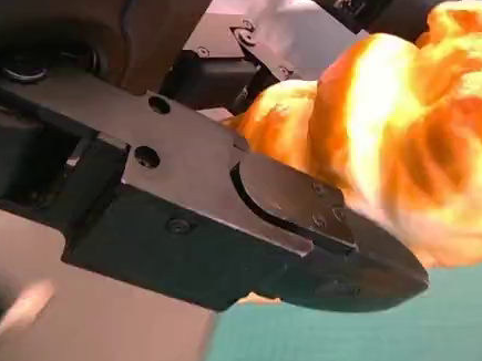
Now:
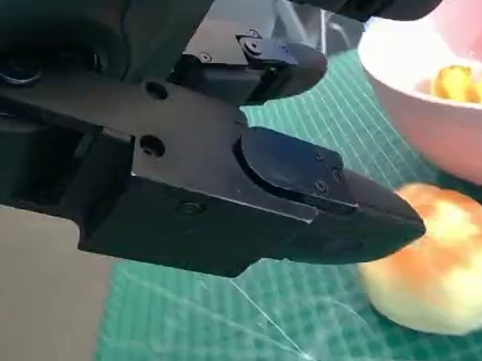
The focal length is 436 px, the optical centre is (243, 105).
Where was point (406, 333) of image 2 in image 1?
out of view
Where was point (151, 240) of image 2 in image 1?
on the gripper
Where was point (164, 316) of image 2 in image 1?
out of view
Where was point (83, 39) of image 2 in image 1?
on the gripper
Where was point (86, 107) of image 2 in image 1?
on the gripper
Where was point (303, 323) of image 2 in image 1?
out of view
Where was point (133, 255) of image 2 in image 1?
on the gripper
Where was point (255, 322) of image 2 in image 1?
out of view
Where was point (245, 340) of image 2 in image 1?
out of view
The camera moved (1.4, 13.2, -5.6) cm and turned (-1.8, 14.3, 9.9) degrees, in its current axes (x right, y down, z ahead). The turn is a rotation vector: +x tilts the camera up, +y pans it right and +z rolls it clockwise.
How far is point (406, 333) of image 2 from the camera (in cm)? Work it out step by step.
Match in image 1: out of view, so can't triangulate
Estimated depth ≈ 21.7 cm
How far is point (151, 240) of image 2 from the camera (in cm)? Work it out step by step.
Match in image 1: it moves with the camera, so can't triangulate
Estimated depth ≈ 7.1 cm
